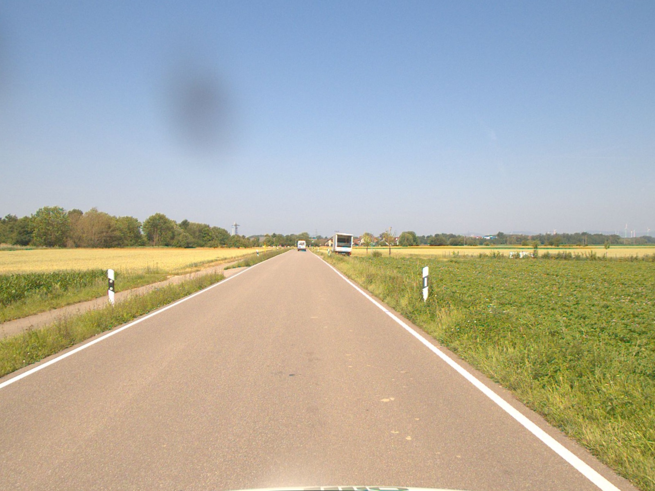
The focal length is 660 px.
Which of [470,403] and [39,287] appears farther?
[39,287]

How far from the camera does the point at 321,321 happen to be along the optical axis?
43.0ft

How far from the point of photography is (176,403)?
21.8ft

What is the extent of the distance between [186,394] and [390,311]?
921 centimetres

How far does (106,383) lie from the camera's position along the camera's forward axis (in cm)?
756

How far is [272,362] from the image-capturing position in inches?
337

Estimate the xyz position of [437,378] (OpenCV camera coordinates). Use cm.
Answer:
(128, 149, 776)

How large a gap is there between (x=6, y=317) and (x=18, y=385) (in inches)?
423

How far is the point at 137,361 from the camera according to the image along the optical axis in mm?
8994

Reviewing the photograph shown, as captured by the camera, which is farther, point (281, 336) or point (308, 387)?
point (281, 336)

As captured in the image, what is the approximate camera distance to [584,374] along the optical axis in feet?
21.5

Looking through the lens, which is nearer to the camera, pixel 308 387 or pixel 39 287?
pixel 308 387

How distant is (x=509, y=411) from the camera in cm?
657

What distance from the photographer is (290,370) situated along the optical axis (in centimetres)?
797

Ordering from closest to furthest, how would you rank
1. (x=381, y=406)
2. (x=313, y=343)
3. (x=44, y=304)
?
(x=381, y=406) < (x=313, y=343) < (x=44, y=304)

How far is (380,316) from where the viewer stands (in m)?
14.5

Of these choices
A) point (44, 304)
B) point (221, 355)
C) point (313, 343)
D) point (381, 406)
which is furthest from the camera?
point (44, 304)

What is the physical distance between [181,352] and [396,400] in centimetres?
418

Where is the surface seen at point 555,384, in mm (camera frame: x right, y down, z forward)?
(2299, 1336, 6699)

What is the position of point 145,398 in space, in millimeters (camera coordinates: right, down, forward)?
(-1851, 1482, 6697)

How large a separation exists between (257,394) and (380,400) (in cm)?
125

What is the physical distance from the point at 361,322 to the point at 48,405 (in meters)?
7.30

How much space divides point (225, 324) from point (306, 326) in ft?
5.54
